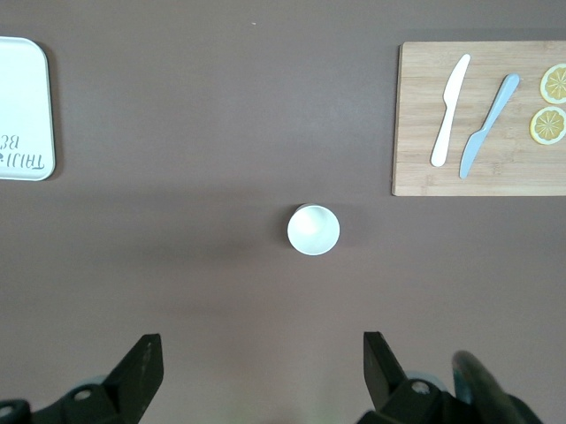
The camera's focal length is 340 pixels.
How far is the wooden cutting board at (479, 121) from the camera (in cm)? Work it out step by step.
Actual size ≈ 24.0 cm
Edges: (479, 41), (479, 195)
Apparent size = 195 - 41 = 154 px
Depth = focal length × actual size / apparent size = 340 × 24.0 / 154 = 53.0 cm
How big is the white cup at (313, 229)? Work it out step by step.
Actual size ≈ 7.7 cm
Edges: (287, 229), (339, 229)
Apparent size = 339 - 287 = 52 px
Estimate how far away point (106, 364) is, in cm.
64.2
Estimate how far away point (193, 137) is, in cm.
56.2
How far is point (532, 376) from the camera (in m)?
0.65
